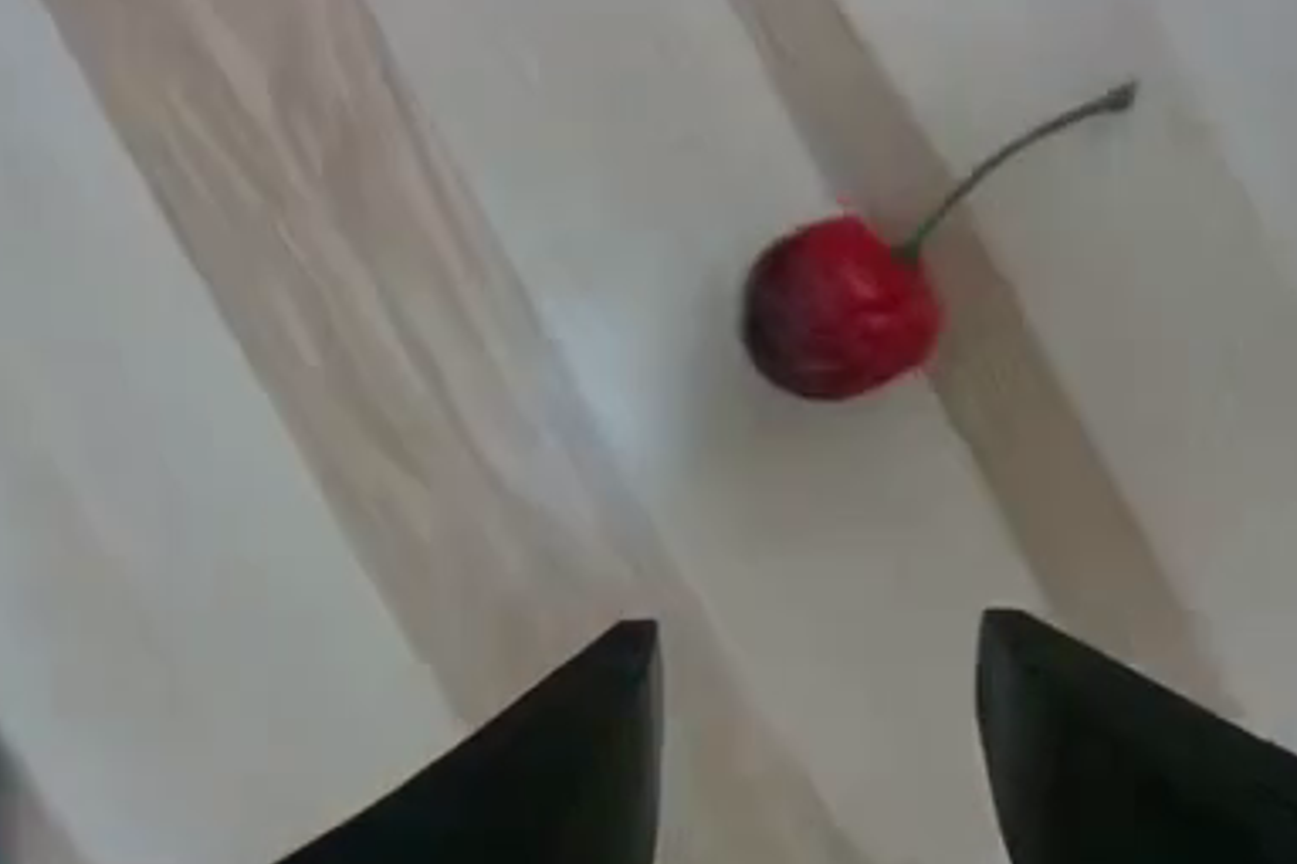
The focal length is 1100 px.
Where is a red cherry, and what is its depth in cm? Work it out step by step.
Position in the image: (841, 293)
Edge pixels: (749, 352), (919, 267)
Size in pixels = sqrt((919 - 749)^2 + (352 - 267)^2) = 190 px
Real size ≈ 2.3 cm
Depth = focal length * real size / size in pixels = 1100 * 2.3 / 190 = 13.3 cm
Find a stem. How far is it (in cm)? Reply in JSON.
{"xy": [1119, 99], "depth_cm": 13.0}
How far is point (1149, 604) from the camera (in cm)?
14.3
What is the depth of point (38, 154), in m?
0.168
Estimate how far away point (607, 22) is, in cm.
14.3
